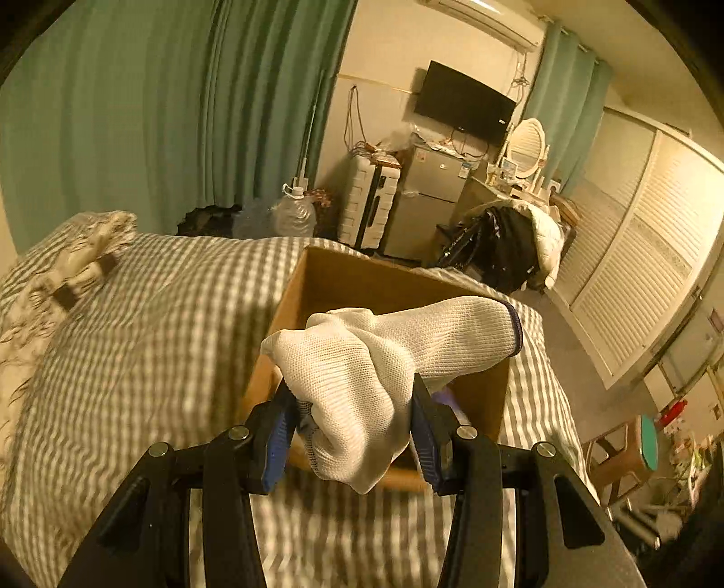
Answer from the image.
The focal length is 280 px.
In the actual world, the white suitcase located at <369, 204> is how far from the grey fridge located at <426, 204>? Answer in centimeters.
38.8 cm
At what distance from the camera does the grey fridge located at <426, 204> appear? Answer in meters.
1.697 m
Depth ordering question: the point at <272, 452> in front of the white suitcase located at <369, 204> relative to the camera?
yes
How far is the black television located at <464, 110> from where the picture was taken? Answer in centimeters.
149.3 cm
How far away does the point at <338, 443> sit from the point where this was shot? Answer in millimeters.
94 mm
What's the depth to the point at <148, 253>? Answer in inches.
16.9 in
